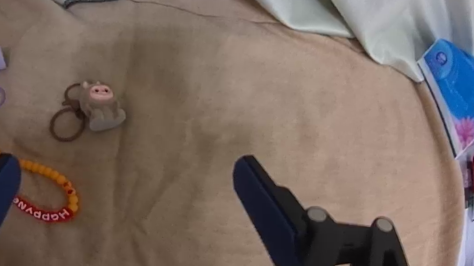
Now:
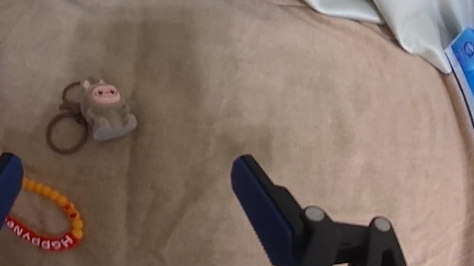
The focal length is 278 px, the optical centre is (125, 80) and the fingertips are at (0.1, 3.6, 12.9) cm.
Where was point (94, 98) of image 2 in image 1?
[92, 95]
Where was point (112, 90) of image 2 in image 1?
[106, 89]
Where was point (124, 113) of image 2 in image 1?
[115, 108]
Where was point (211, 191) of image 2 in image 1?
[186, 175]
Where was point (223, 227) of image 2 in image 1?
[197, 205]
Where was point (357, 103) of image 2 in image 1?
[323, 107]
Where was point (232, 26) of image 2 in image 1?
[211, 40]
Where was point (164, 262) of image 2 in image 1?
[145, 233]
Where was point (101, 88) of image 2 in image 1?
[97, 87]
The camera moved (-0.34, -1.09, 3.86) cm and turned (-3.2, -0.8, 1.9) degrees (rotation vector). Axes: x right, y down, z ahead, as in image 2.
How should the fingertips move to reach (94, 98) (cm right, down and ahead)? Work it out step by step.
Same point in image 1: (92, 95)
Lens distortion: small
Corrected for the turn = (92, 95) rotated by (3.2, 0.8, -1.9) degrees = (96, 80)
Shift in y = 80 - 98 = -18 px
Pixels from centre = 80 - 80 = 0 px
Depth = (focal length * move down - pixels from centre * move ahead) / shift = (278 * (-1.09) - 0 * 3.86) / (-18) = (-303.02 - 0) / (-18) = -303.02 / (-18) = 16.8 cm
Right of the camera = (x - centre x) * depth / focal length = (94 - 125) * 16.8 / 278 = -1.9 cm
Down from the camera = (y - centre y) * depth / focal length = (98 - 80) * 16.8 / 278 = 1.1 cm
From the fingertips = (right, down, depth) - fingertips = (-1.9, 1.1, 16.8) - (0.1, 3.6, 12.9) = (-2.0, -2.5, 3.9) cm
Would closing now pinch that exact spot? no
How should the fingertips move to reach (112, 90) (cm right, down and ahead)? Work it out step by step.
Same point in image 1: (106, 89)
Lens distortion: small
Corrected for the turn = (106, 89) rotated by (3.2, 0.8, -1.9) degrees = (110, 74)
Shift in y = 74 - 90 = -16 px
Pixels from centre = 74 - 80 = -6 px
Depth = (focal length * move down - pixels from centre * move ahead) / shift = (278 * (-1.09) - (-6) * 3.86) / (-16) = (-303.02 - (-23.16)) / (-16) = -279.86 / (-16) = 17.5 cm
Right of the camera = (x - centre x) * depth / focal length = (112 - 125) * 17.5 / 278 = -0.8 cm
Down from the camera = (y - centre y) * depth / focal length = (90 - 80) * 17.5 / 278 = 0.6 cm
From the fingertips = (right, down, depth) - fingertips = (-0.8, 0.6, 17.5) - (0.1, 3.6, 12.9) = (-0.9, -3.0, 4.6) cm
Would closing now pinch that exact spot? no
